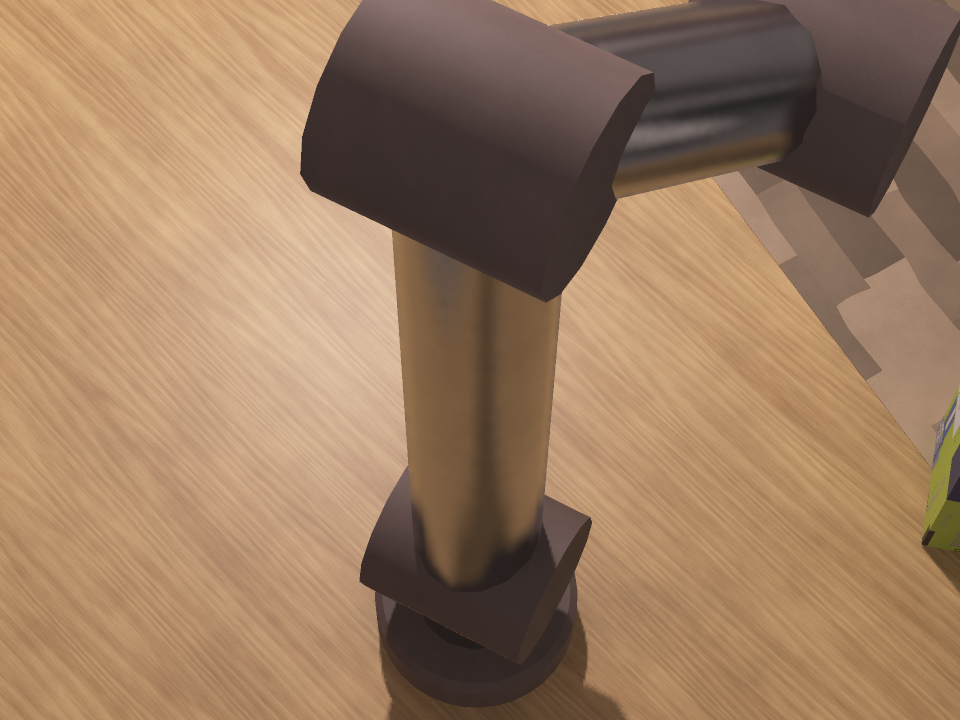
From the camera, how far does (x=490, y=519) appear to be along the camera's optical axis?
3.034 ft

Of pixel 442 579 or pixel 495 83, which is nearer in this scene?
pixel 495 83

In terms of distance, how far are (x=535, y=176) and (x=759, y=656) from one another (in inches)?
21.43

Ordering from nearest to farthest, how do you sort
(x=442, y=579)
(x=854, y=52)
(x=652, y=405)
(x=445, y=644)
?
(x=854, y=52), (x=442, y=579), (x=445, y=644), (x=652, y=405)

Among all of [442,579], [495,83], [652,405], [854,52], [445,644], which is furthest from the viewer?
[652,405]

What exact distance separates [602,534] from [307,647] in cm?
17.0

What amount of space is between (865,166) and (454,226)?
16.6 centimetres

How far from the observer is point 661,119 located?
69.7 cm

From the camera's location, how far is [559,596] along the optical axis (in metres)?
1.068

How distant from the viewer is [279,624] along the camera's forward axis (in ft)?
3.724

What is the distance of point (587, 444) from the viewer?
1.179 m

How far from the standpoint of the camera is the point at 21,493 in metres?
1.166

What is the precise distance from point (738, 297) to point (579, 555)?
0.222 metres

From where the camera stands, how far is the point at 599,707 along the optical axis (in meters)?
1.117

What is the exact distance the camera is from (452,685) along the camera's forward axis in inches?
42.82

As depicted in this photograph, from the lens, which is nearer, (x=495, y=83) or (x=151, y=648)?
(x=495, y=83)

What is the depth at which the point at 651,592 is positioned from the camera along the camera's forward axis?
114.3 centimetres

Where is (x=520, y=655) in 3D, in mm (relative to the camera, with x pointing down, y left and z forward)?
(142, -20, 1029)

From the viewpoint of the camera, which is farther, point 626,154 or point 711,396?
point 711,396

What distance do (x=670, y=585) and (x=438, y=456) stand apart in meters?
0.310

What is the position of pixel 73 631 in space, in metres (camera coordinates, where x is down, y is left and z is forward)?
(0.144, 0.216, 1.133)

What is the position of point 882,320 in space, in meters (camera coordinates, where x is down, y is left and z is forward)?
(-0.022, -0.228, 1.211)

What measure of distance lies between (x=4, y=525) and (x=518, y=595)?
1.037 ft
